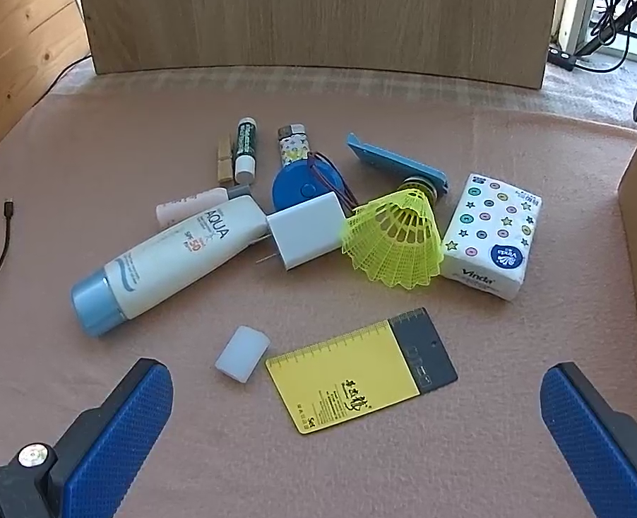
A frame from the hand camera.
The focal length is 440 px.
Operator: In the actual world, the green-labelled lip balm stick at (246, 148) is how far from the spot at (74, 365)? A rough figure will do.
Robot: 210 mm
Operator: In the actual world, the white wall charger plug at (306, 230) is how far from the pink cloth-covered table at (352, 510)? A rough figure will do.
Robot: 164 mm
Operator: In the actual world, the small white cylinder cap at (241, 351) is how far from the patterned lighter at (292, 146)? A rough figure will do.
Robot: 174 mm
